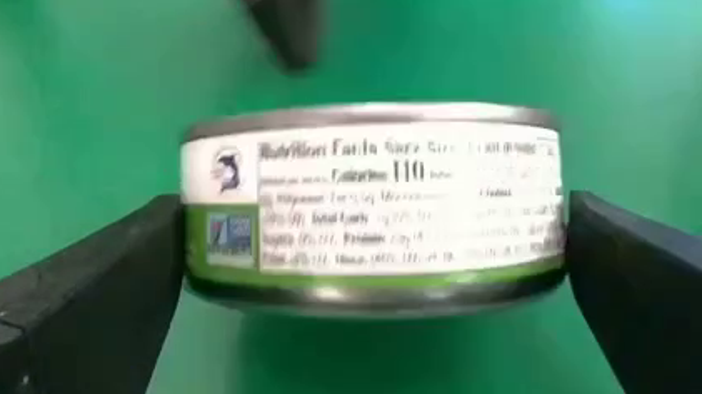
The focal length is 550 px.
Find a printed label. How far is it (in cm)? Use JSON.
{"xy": [377, 209], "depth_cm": 8.5}
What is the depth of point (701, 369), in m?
0.071
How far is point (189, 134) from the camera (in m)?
0.106
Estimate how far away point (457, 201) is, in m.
0.087
